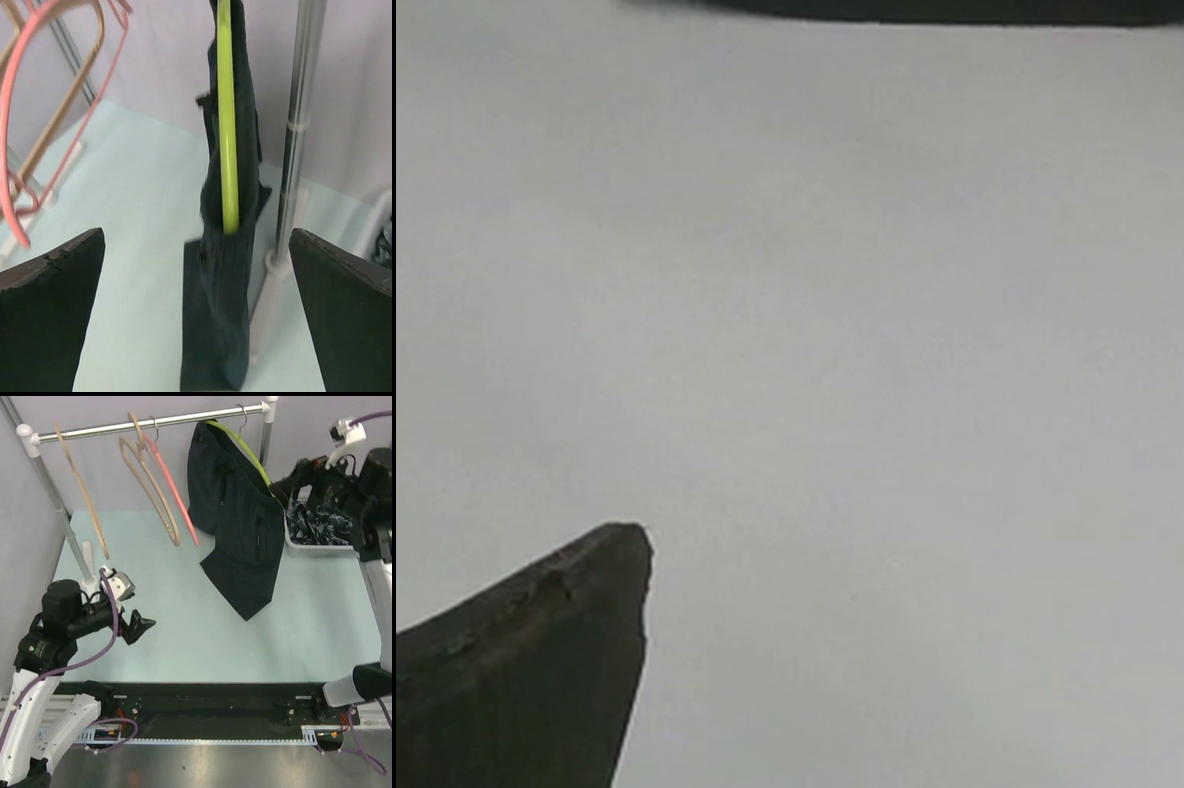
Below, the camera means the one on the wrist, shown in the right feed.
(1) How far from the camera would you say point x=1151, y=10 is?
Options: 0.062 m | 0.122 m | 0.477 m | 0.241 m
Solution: 0.477 m
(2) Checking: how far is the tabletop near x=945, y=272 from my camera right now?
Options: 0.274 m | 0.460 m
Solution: 0.460 m
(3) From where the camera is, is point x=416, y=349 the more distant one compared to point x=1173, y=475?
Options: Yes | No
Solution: Yes
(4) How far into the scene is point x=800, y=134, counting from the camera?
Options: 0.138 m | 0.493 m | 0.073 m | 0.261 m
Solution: 0.493 m
